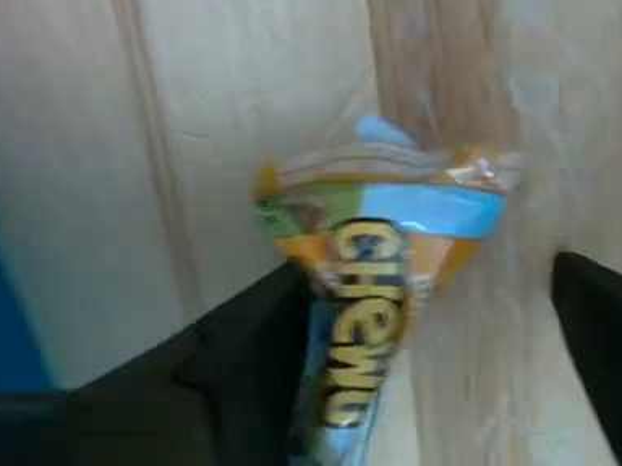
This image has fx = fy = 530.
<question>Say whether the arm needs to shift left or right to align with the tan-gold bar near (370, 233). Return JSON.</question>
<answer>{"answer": "left"}</answer>
